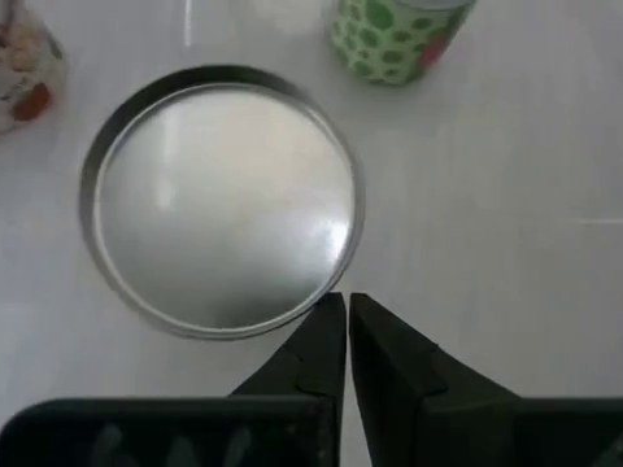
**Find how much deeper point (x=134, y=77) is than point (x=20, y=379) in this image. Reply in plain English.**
About 2.8 centimeters further away.

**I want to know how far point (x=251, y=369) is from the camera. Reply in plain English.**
Around 18.3 centimeters.

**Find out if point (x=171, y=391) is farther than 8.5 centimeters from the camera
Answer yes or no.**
Yes

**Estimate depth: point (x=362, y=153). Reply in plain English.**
It's roughly 20.5 centimeters from the lens.

